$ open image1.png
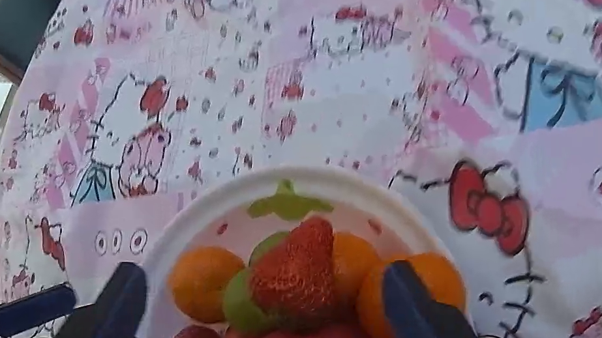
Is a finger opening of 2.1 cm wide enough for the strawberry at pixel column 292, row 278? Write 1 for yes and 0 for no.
0
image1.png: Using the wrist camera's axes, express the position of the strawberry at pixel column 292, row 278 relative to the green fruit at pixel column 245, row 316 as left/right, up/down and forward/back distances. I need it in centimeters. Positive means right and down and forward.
[1.8, -2.7, -3.0]
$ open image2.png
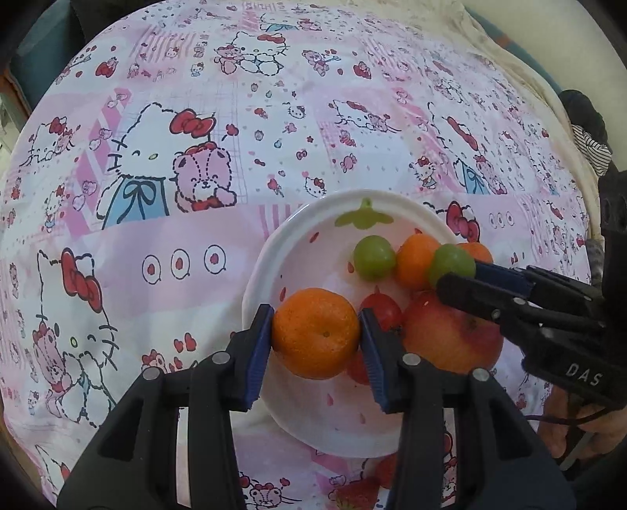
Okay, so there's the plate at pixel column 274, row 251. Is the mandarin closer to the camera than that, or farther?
closer
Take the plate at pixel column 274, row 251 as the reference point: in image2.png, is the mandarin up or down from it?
down
